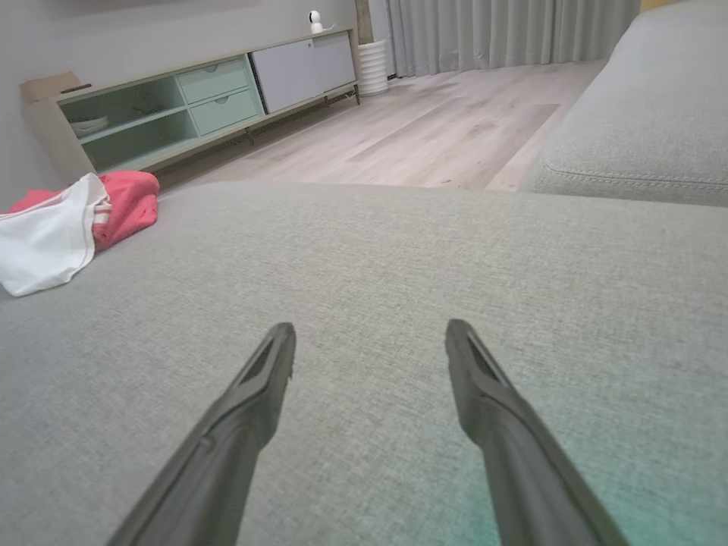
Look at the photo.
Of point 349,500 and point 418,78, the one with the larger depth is point 418,78.
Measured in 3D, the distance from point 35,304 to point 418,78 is 3.855 m.
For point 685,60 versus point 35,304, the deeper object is point 685,60.
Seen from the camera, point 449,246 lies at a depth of 0.220 m.
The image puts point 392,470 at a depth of 0.111 m.
